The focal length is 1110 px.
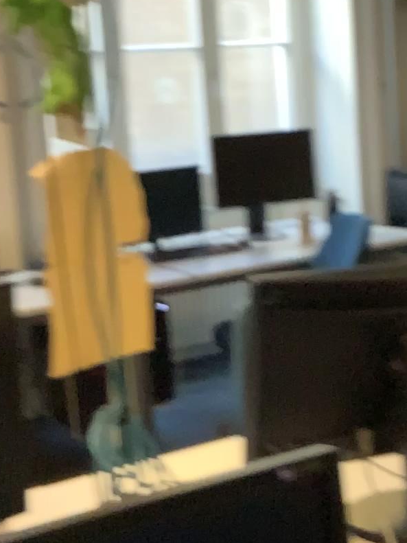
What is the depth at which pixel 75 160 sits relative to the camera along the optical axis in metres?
1.46

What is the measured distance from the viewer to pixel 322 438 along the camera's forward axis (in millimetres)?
1900

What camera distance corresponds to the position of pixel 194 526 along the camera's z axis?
0.87 m

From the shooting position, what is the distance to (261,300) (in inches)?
71.8

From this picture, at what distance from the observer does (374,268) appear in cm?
191

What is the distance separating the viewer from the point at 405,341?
1.85 metres

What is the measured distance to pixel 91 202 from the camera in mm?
1479

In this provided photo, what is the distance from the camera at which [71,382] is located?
1.49 metres

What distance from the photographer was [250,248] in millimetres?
4736
